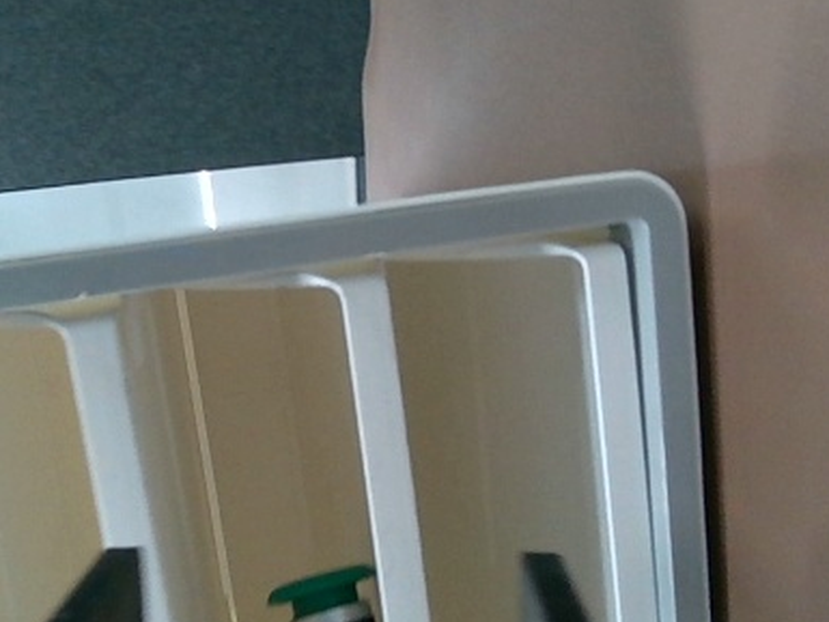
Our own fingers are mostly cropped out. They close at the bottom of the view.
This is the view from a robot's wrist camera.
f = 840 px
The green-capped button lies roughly 11 centimeters from the fingertips.
